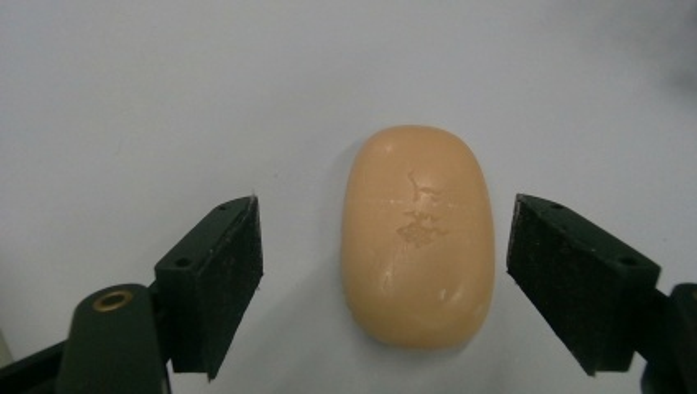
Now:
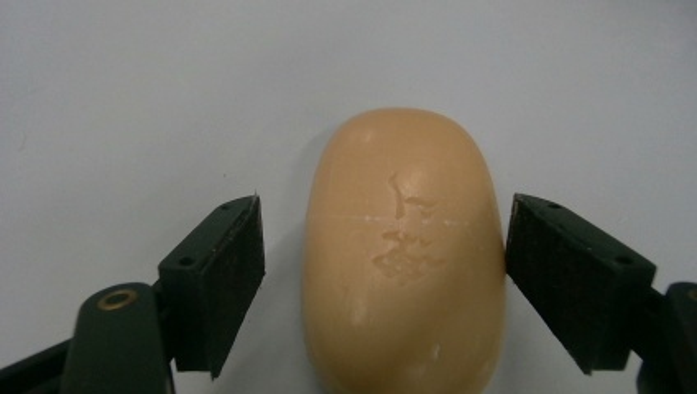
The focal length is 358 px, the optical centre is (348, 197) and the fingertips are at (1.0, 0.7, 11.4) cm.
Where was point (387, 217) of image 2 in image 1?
[407, 201]
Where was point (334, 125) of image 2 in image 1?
[362, 138]
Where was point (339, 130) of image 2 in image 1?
[368, 141]
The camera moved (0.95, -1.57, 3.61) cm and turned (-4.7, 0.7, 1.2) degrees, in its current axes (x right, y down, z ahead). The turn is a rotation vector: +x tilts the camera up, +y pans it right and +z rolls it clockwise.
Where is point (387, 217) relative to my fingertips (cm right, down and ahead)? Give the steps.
Same point in image 1: (407, 201)
Lens distortion: small
With the camera's turn undone = (407, 201) rotated by (4.7, -0.7, -1.2) degrees = (402, 170)
Parallax in y = 170 − 217 = -47 px
Pixels from centre = 170 − 197 = -27 px
Depth = (focal length × move down − pixels from centre × move ahead) / parallax = (358 × (-1.57) − (-27) × 3.61) / (-47) = (-562.06 − (-97.47)) / (-47) = -464.59 / (-47) = 9.9 cm
Right of the camera = (x − centre x) × depth / focal length = (387 − 348) × 9.9 / 358 = 1.1 cm
Down from the camera = (y − centre y) × depth / focal length = (217 − 197) × 9.9 / 358 = 0.6 cm
Offset = (right, down, depth) − fingertips = (1.1, 0.6, 9.9) − (1.0, 0.7, 11.4) = (0.1, -0.1, -1.5) cm
Is that point where the fingertips would close? yes
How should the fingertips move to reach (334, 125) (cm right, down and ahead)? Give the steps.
Same point in image 1: (362, 138)
Lens distortion: small
With the camera's turn undone = (362, 138) rotated by (4.7, -0.7, -1.2) degrees = (356, 107)
Parallax in x = 356 − 334 = 22 px
Pixels from centre = 356 − 348 = 8 px
Depth = (focal length × move right − pixels from centre × move ahead) / parallax = (358 × 0.95 − 8 × 3.61) / 22 = (340.1 − 28.88) / 22 = 311.22 / 22 = 14.1 cm
Right of the camera = (x − centre x) × depth / focal length = (334 − 348) × 14.1 / 358 = -0.6 cm
Down from the camera = (y − centre y) × depth / focal length = (125 − 197) × 14.1 / 358 = -2.8 cm
Offset = (right, down, depth) − fingertips = (-0.6, -2.8, 14.1) − (1.0, 0.7, 11.4) = (-1.6, -3.5, 2.7) cm
Is that point where the fingertips would close? no
